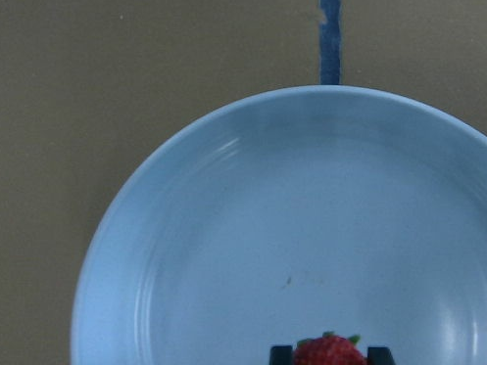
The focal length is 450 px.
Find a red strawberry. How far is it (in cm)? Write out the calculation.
Position in the image: (331, 349)
Edges: (296, 348), (356, 348)
Size in the image = 356 − 296 = 60 px
Physical size ≈ 2.1 cm
Depth = focal length × physical size / size in the image = 450 × 2.1 / 60 = 15.8 cm
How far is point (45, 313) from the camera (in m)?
0.21
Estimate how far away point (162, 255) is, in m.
0.20
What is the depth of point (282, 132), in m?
0.19
